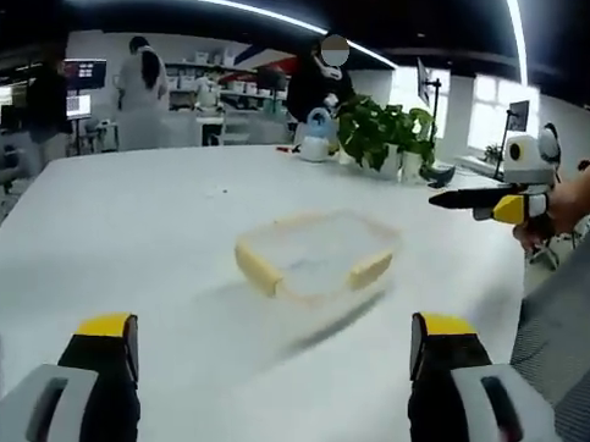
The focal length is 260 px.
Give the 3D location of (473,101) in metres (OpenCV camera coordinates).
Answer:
(4.092, -2.552, 4.353)

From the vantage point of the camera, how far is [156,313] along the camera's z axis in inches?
8.68

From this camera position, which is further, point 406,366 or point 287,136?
point 287,136

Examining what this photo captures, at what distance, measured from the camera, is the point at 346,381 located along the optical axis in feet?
0.60

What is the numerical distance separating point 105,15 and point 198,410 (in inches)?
221.88

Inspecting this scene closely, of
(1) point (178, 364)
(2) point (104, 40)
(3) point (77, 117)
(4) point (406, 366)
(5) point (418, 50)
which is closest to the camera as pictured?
(1) point (178, 364)

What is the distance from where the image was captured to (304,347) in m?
0.22

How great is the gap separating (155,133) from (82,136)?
195.4cm

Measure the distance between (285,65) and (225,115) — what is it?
11.858 ft

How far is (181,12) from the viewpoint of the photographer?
132.43 inches

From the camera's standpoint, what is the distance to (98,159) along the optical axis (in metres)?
0.72

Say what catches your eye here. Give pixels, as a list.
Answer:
- clear box [316,257]

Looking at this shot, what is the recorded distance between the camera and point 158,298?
23.9 cm

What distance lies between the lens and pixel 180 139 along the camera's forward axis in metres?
2.17

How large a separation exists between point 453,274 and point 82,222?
618 mm

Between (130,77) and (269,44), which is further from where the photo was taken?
(269,44)

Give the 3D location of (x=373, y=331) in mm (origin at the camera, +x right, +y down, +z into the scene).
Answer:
(80, 114, 240)

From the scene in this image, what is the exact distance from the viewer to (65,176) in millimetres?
524
